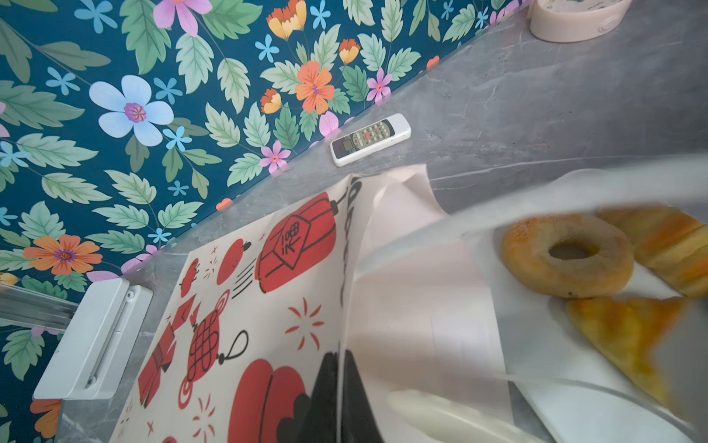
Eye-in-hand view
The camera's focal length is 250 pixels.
[request] If you scanned the image starting at its left edge, which would you reach last, the bagel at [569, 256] or the white remote control?
[reply] The bagel.
[request] To slide the bagel toward the centre of the photo, which side of it should I push, left or right?
[reply] Right.
